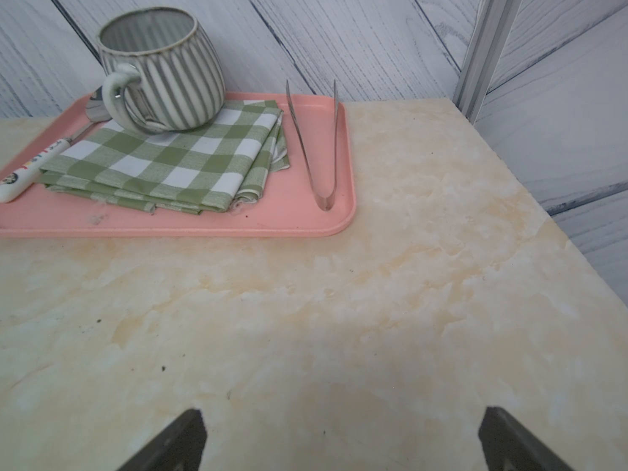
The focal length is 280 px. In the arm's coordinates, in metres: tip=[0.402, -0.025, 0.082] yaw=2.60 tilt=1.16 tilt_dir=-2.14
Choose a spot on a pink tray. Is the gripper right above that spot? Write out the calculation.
Pink tray: pixel (42, 214)
Where the gripper would land: (339, 448)
Error right in the picture ≈ -0.249 m
Error up in the picture ≈ 0.149 m
Picture right, in the arm's axes = (cos(yaw), sin(yaw)) = (cos(2.60), sin(2.60)) = (-0.857, 0.516)
Picture up, in the arm's axes = (-sin(yaw), cos(yaw)) = (-0.516, -0.857)
Move = error right × picture right + error up × picture up = -0.249 × (-0.857, 0.516) + 0.149 × (-0.516, -0.857) = (0.137, -0.256) m
Target = tip + move = (0.402, -0.025) + (0.137, -0.256) = (0.539, -0.281) m
Length of the move = √(0.137² + (-0.256)²) = 0.290 m
Lined up (within 0.02 m)? 0.290 ≥ 0.02, so no
